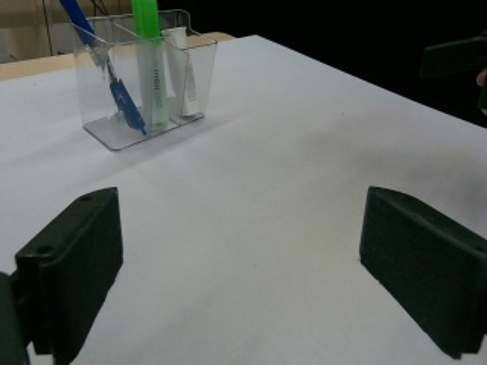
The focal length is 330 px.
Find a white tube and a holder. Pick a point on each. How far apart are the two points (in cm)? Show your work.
White tube: pixel (181, 70), depth ≈ 31.5 cm
Holder: pixel (160, 66), depth ≈ 29.2 cm
Offset across the image ≈ 1.7 cm
Depth offset = 31.5 − 29.2 = 2.3 cm
Straight-line distance = √(offset across the image² + depth offset²) = √(1.7² + 2.3²) = 2.9 cm
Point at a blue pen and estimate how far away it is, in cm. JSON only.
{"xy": [84, 31], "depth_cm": 26.3}
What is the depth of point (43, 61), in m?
0.486
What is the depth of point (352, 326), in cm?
21.2
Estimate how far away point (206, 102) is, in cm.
37.3
